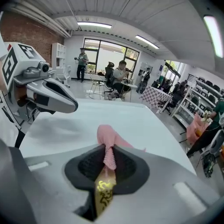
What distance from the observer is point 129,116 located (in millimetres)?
325

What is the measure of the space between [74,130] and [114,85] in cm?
221.9

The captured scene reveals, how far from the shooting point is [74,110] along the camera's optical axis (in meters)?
0.125

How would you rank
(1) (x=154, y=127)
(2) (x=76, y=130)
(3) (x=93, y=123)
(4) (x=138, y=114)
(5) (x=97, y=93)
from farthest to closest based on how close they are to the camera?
(5) (x=97, y=93) > (4) (x=138, y=114) > (1) (x=154, y=127) > (3) (x=93, y=123) > (2) (x=76, y=130)

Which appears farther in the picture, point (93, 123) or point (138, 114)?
point (138, 114)

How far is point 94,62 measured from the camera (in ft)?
11.364

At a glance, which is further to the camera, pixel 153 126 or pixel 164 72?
pixel 164 72

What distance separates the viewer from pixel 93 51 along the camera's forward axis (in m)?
3.026

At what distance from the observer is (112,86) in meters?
2.225

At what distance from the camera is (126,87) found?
2.100 meters

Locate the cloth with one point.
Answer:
(107, 134)

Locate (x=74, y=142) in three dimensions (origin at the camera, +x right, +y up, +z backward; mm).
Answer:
(-108, -89, -168)

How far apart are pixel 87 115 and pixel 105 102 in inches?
5.87

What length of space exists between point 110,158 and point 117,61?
4.851m

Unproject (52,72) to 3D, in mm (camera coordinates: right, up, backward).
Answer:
(-2077, 1396, -1590)

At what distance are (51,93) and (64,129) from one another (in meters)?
0.142

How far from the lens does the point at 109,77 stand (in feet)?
7.359

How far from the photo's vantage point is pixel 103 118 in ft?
0.903
